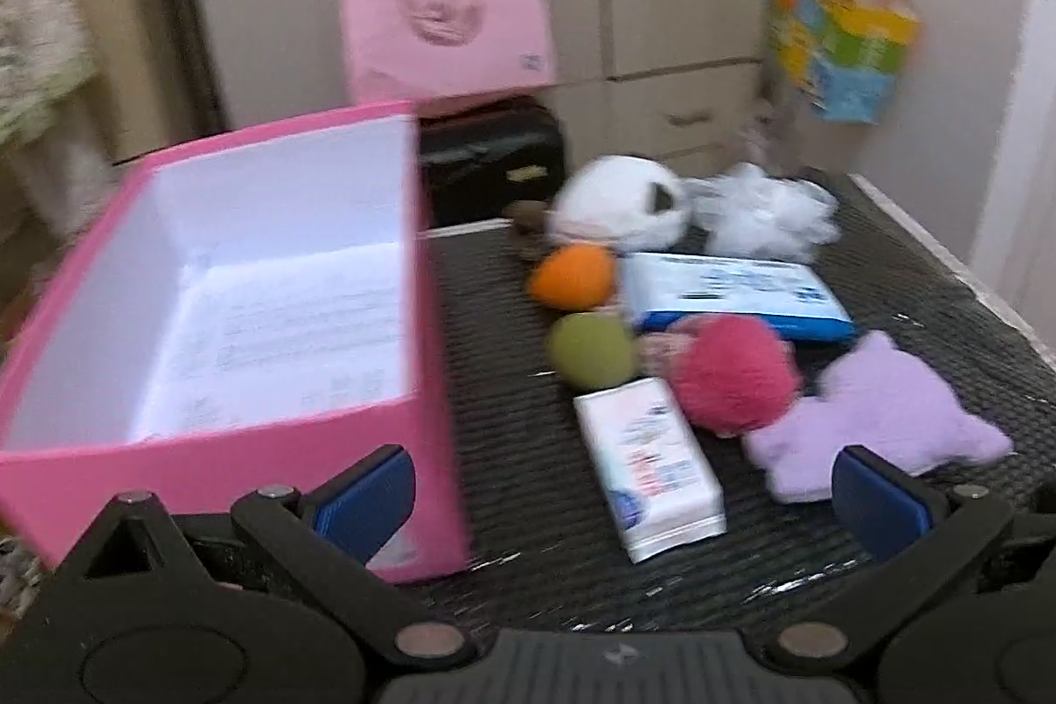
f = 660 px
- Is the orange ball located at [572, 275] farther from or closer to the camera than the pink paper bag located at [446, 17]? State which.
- closer
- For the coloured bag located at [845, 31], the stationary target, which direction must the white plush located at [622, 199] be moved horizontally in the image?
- right
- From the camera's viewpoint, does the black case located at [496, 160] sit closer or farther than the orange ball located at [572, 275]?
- farther
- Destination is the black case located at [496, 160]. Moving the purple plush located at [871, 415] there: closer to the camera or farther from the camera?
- farther
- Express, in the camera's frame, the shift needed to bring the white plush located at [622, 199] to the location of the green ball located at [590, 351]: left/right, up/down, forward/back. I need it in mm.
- left 17 mm, then down 85 mm, then back 70 mm
